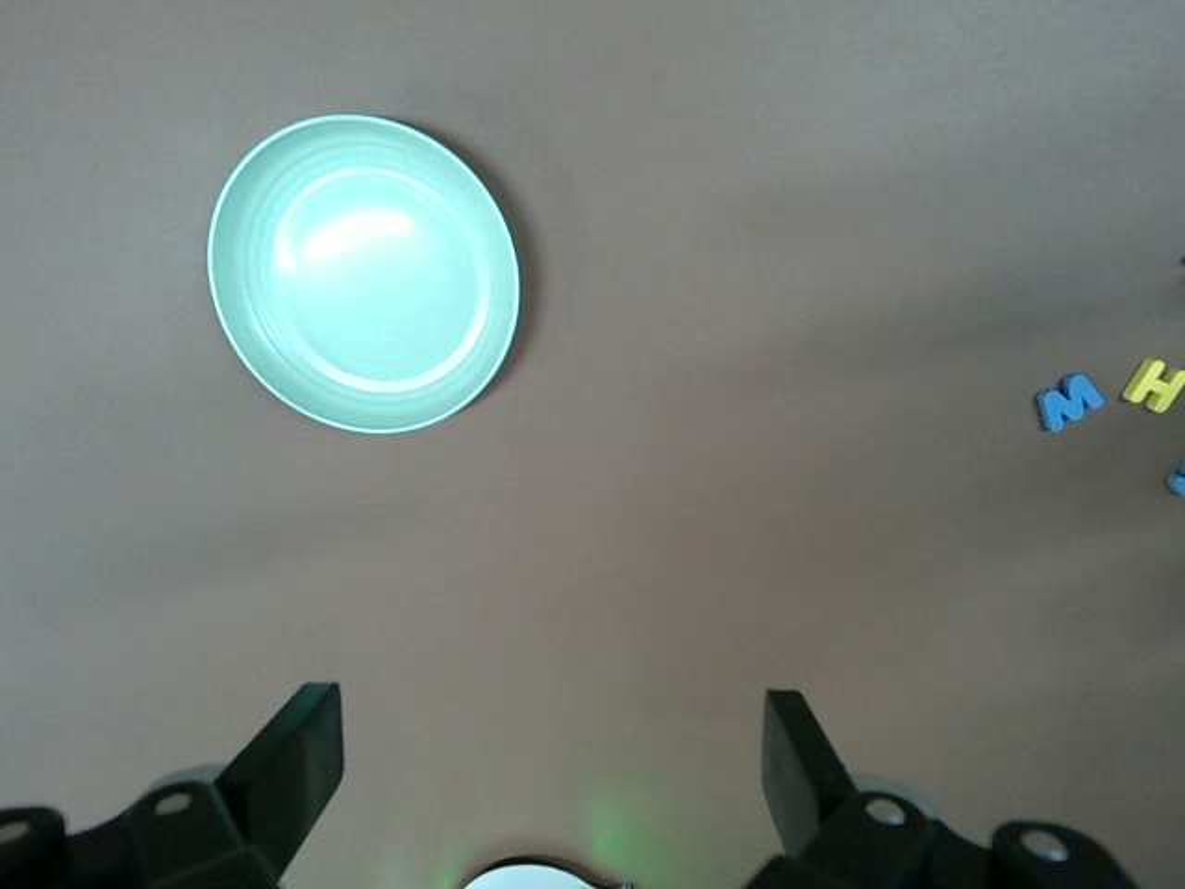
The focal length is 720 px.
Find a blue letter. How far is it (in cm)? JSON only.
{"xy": [1067, 402], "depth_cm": 50.3}
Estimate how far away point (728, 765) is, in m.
0.62
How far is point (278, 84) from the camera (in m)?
0.44
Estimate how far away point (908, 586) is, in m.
0.56
